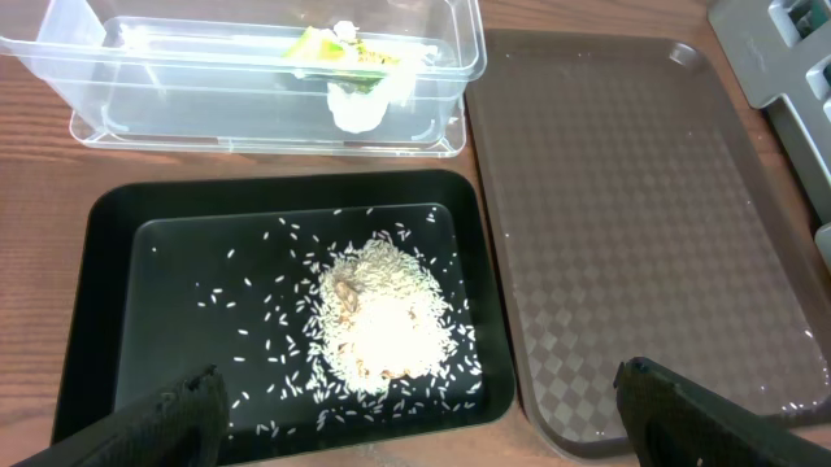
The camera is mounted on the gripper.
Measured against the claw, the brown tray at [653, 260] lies right.
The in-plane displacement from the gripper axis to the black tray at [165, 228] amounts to 192 mm to the left and 64 mm down.
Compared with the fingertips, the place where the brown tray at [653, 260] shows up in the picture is higher.
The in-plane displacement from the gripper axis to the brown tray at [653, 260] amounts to 210 mm to the right and 113 mm down.
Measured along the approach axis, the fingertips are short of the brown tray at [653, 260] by 256 mm.
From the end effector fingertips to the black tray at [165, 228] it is 296 mm.
